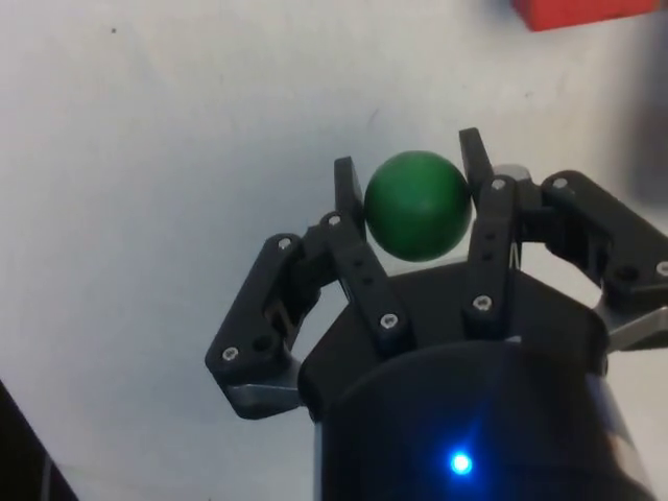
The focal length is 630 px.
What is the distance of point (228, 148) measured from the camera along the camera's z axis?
0.360m

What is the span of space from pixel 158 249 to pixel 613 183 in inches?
10.89

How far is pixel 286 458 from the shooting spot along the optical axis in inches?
20.73

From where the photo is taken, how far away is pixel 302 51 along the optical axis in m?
0.326

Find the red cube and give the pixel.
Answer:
[579,12]

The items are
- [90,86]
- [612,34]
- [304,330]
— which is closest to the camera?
[612,34]

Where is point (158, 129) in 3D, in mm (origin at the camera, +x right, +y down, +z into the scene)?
(-99, -74, 356)

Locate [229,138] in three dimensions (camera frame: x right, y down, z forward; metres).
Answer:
(-0.060, -0.069, 0.357)

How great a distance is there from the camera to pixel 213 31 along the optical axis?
322mm

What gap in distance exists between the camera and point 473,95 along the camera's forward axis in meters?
0.336

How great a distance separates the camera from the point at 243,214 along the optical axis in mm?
387

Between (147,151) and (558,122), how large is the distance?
22.8cm

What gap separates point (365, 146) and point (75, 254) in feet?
0.659

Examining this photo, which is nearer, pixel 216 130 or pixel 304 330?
pixel 216 130

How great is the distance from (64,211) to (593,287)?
0.334m

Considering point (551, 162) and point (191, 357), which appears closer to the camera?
point (551, 162)

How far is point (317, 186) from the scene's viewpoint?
0.373 m

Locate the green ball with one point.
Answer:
[419, 205]

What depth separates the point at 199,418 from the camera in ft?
1.645
